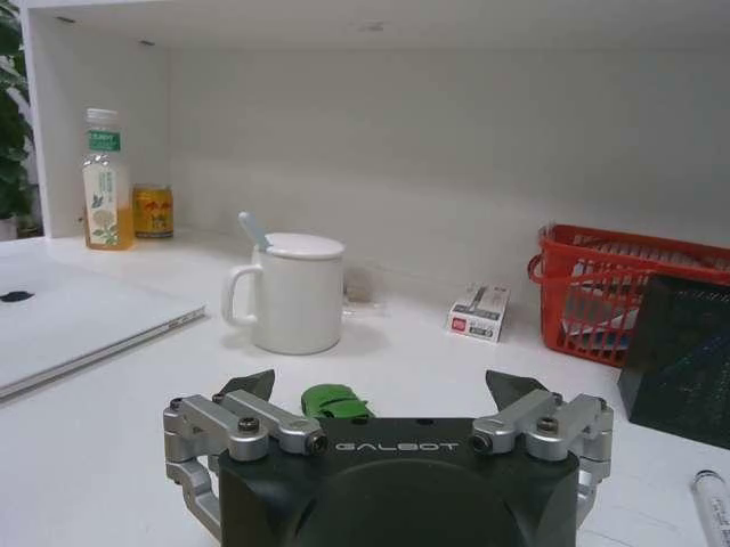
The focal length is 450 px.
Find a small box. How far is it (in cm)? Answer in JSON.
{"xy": [477, 312], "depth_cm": 49.6}
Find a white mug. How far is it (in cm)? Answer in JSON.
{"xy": [294, 307], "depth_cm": 39.5}
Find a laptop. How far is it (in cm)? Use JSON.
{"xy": [66, 316], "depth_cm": 40.9}
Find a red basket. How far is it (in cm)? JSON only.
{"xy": [594, 274], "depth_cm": 41.2}
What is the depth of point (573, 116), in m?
0.56
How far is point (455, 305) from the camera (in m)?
0.51
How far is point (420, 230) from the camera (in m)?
0.68
